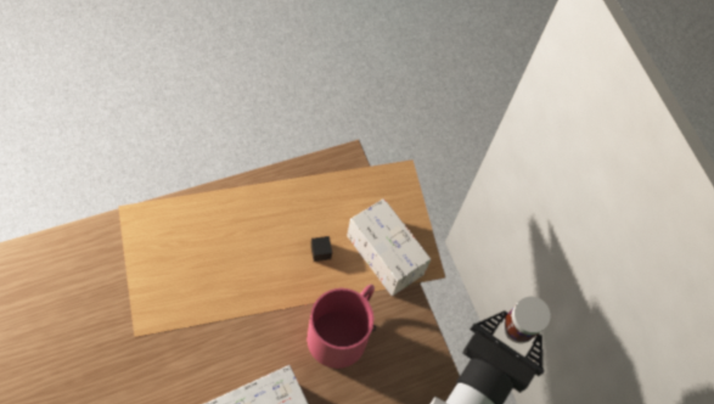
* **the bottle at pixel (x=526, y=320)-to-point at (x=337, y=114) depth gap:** 116 cm
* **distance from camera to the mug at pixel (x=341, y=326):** 136 cm
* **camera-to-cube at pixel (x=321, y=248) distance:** 139 cm
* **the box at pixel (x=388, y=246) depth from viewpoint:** 136 cm
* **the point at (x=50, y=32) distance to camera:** 239 cm
